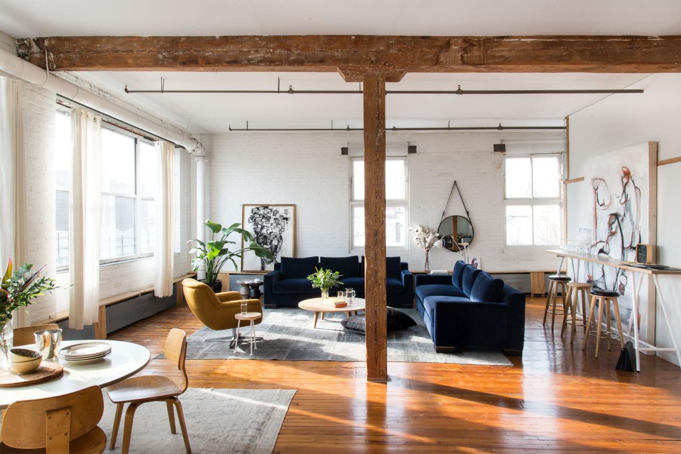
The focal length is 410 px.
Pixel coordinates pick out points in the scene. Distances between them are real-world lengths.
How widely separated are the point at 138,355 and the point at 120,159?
4838 millimetres

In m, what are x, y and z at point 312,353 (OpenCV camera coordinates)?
(-0.34, 1.54, 5.06)

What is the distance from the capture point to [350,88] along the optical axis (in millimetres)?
5914

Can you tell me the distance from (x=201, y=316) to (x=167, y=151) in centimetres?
359

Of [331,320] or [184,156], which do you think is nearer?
[331,320]

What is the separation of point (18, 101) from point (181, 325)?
3.66 metres

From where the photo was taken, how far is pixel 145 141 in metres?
7.12

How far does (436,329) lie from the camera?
5035mm

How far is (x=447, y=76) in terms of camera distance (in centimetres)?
546

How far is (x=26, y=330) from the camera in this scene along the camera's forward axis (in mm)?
3047

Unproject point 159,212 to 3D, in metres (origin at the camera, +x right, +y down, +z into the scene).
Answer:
(-3.06, -0.25, 7.02)

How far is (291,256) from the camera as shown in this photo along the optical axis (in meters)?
8.91

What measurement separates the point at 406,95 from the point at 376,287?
3424 mm

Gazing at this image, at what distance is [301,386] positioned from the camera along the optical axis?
4.08 meters

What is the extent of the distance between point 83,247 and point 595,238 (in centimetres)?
711

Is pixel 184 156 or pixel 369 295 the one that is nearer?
pixel 369 295

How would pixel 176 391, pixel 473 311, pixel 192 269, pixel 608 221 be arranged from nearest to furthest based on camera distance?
pixel 176 391 → pixel 473 311 → pixel 608 221 → pixel 192 269

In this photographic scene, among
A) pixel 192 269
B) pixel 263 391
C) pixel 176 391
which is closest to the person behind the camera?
pixel 176 391

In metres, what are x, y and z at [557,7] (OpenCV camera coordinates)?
(1.92, -1.94, 3.65)

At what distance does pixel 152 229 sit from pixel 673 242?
7.62 metres

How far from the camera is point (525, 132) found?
8.74 m

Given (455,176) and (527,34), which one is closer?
(527,34)

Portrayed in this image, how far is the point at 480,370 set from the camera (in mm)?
4539
